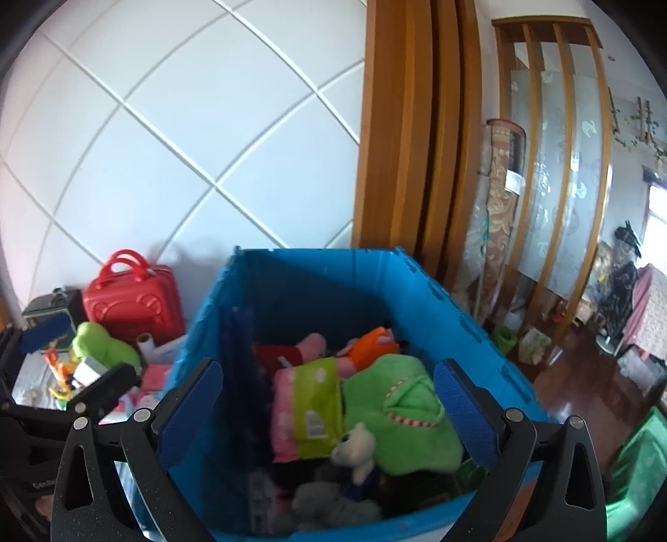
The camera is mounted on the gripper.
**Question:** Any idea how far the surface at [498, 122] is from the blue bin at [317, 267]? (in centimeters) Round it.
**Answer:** About 104 cm, straight-line.

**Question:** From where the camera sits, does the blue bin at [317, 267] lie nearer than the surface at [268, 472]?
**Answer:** No

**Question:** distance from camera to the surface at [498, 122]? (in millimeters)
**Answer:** Roughly 773 mm.

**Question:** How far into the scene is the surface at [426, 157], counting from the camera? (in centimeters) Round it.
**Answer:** Depth: 70 cm.

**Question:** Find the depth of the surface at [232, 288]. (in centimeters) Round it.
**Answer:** Close to 45 cm.

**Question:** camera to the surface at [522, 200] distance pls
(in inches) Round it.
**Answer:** I'd say 37 in.

